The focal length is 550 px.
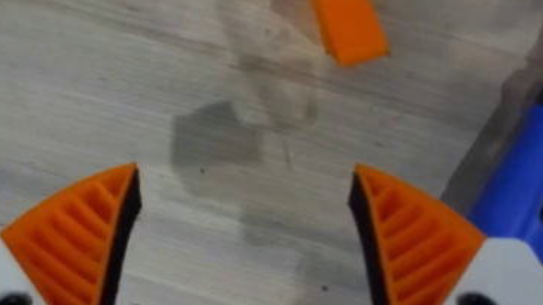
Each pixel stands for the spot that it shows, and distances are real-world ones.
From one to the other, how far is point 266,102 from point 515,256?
7.66 inches

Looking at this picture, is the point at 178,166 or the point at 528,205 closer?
the point at 528,205

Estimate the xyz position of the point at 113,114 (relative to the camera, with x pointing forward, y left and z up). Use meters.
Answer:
(0.311, 0.091, 0.022)

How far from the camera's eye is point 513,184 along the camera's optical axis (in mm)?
285

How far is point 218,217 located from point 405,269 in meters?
0.203

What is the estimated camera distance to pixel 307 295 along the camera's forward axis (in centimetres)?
34.1

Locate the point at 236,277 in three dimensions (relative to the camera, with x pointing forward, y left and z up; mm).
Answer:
(338, 22, -77)

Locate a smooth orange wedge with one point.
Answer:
(346,11)

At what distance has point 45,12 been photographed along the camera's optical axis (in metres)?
0.296

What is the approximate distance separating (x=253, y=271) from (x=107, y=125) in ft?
0.408

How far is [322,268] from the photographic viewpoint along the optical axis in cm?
33.6

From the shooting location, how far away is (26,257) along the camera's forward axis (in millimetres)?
126

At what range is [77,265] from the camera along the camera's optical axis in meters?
0.128

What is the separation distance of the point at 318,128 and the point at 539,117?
110 mm

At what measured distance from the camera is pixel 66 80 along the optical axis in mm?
306

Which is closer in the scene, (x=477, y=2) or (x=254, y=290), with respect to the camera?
(x=477, y=2)

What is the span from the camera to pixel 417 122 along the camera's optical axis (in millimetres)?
312
